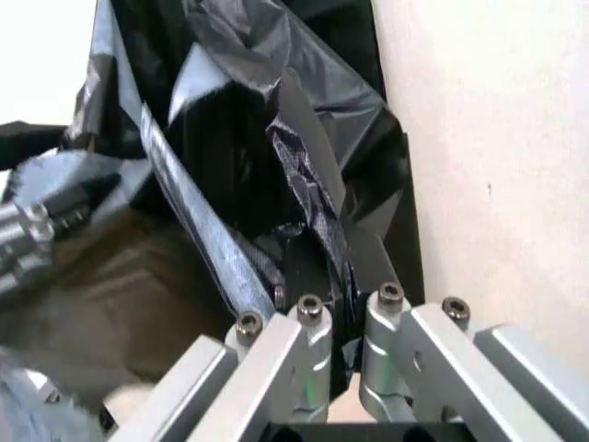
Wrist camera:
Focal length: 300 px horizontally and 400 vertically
Let me know the depth of the garbage bag at 317,207. The depth is 11.7 centimetres.
Estimate the true distance between the garbage bag at 317,207 and the spot at pixel 58,55. Best guess: 41.7 centimetres.
What distance is the spot at pixel 487,63 from the camera at? I'd say 27.7 centimetres.
How much is the distance from the spot at pixel 22,52 to the spot at pixel 552,321? Somewhere around 69.9 centimetres.
distance from the spot at pixel 530,194 to the spot at pixel 523,304? Looks like 10.9 centimetres.
Is the spot at pixel 515,147 nearer the camera than the spot at pixel 58,55, or is it the reverse? The spot at pixel 515,147 is closest.
